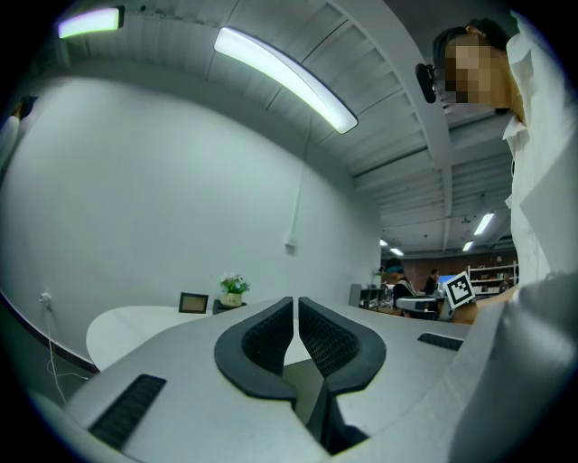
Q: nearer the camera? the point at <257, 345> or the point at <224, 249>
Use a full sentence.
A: The nearer to the camera, of the point at <257, 345> and the point at <224, 249>, is the point at <257, 345>.
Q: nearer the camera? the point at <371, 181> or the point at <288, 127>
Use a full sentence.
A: The nearer to the camera, of the point at <371, 181> and the point at <288, 127>, is the point at <288, 127>.
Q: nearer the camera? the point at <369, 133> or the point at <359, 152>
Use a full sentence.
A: The nearer to the camera, of the point at <369, 133> and the point at <359, 152>, is the point at <369, 133>.
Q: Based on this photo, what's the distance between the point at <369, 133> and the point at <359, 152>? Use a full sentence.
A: Between the point at <369, 133> and the point at <359, 152>, the distance is 1.0 ft.
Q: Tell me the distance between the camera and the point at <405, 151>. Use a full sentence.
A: The camera is separated from the point at <405, 151> by 3.9 ft.
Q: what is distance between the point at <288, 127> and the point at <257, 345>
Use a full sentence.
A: The segment joining the point at <288, 127> and the point at <257, 345> has a length of 5.5 ft.
